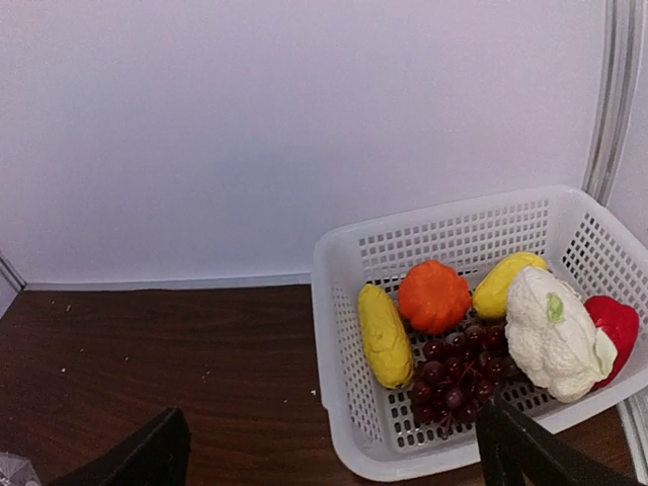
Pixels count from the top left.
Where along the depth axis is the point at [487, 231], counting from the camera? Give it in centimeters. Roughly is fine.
38 cm.
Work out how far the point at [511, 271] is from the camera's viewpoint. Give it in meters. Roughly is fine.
0.34 m.
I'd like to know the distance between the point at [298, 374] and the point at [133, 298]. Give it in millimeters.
336 mm.
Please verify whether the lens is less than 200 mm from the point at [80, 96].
No.
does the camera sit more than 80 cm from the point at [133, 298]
No.
